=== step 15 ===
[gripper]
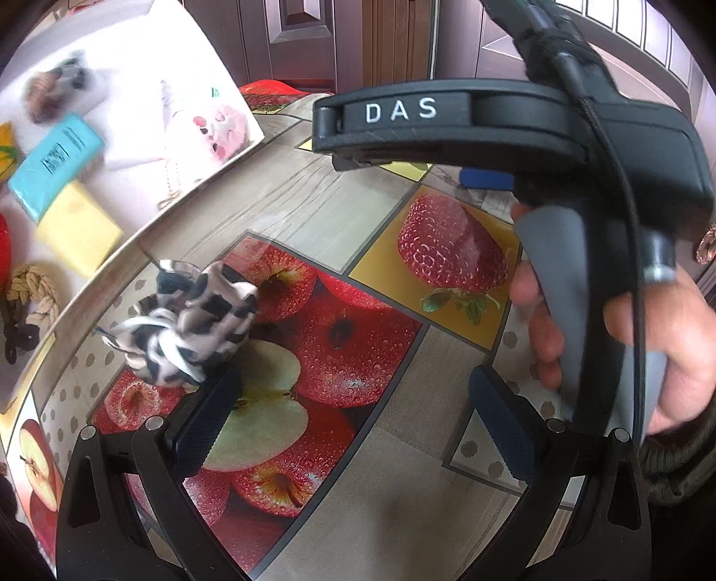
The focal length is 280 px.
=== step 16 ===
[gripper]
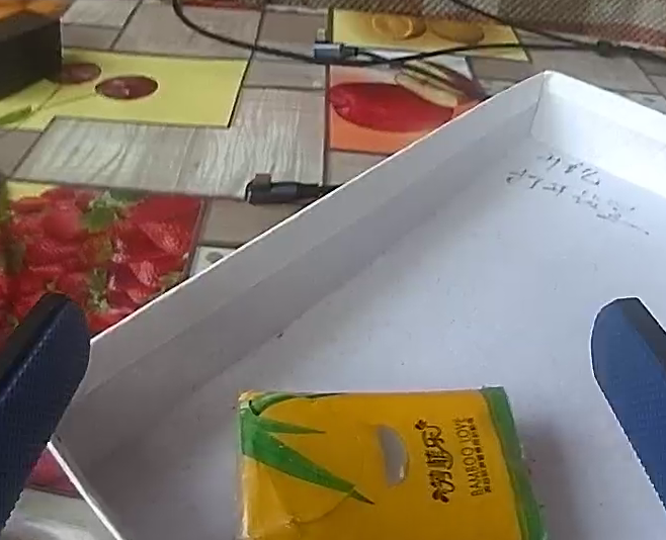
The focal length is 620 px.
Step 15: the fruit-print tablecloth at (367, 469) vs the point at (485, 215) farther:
the point at (485, 215)
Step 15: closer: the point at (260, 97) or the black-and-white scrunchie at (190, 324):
the black-and-white scrunchie at (190, 324)
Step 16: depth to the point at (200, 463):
17.3 cm
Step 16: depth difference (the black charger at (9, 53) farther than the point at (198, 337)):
14.2 cm
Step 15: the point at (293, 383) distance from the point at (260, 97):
41.8 cm
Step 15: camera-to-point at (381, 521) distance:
7.8 cm
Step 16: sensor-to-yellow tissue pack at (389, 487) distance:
14.0 cm
